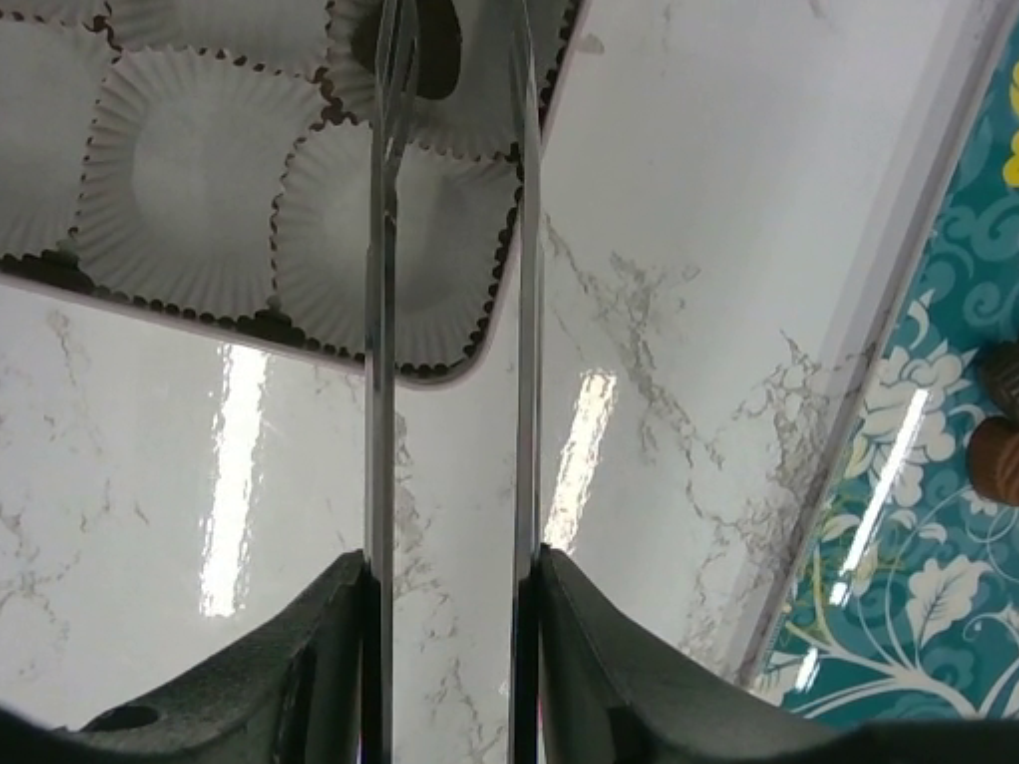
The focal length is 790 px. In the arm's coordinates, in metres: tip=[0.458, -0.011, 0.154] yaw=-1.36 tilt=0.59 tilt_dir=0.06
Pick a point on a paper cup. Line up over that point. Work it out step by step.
Paper cup: at (196, 132)
Where the gripper would land: (416, 402)
Offset right in the picture ≈ -0.066 m
Offset up in the picture ≈ 0.090 m
Picture right, in the arm's axes = (cos(yaw), sin(yaw)) = (cos(-1.36), sin(-1.36)) = (0.209, -0.978)
Picture up, in the arm's axes = (-sin(yaw), cos(yaw)) = (0.978, 0.209)
Move = offset right · picture right + offset up · picture up = -0.066 · (0.209, -0.978) + 0.090 · (0.978, 0.209) = (0.074, 0.083) m
New position = tip + move = (0.458, -0.011) + (0.074, 0.083) = (0.532, 0.072) m
Length of the move = √(0.074² + 0.083²) = 0.111 m
Lined up to begin with (within 0.02 m)? 0.111 ≥ 0.02, so no
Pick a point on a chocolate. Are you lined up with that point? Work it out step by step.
Chocolate: at (1016, 382)
Where the gripper would land: (416, 402)
Offset right in the picture ≈ 0.216 m
Offset up in the picture ≈ 0.006 m
Picture right, in the arm's axes = (cos(yaw), sin(yaw)) = (cos(-1.36), sin(-1.36)) = (0.209, -0.978)
Picture up, in the arm's axes = (-sin(yaw), cos(yaw)) = (0.978, 0.209)
Move = offset right · picture right + offset up · picture up = 0.216 · (0.209, -0.978) + 0.006 · (0.978, 0.209) = (0.051, -0.210) m
New position = tip + move = (0.458, -0.011) + (0.051, -0.210) = (0.509, -0.221) m
Length of the move = √(0.051² + (-0.210)²) = 0.216 m
Lined up (within 0.02 m)? 0.216 ≥ 0.02, so no
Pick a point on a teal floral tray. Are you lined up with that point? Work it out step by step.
Teal floral tray: at (932, 603)
Where the gripper would land: (416, 402)
Offset right in the picture ≈ 0.217 m
Offset up in the picture ≈ -0.094 m
Picture right, in the arm's axes = (cos(yaw), sin(yaw)) = (cos(-1.36), sin(-1.36)) = (0.209, -0.978)
Picture up, in the arm's axes = (-sin(yaw), cos(yaw)) = (0.978, 0.209)
Move = offset right · picture right + offset up · picture up = 0.217 · (0.209, -0.978) + (-0.094) · (0.978, 0.209) = (-0.047, -0.232) m
New position = tip + move = (0.458, -0.011) + (-0.047, -0.232) = (0.411, -0.243) m
Length of the move = √((-0.047)² + (-0.232)²) = 0.237 m
Lined up (within 0.02 m)? 0.237 ≥ 0.02, so no
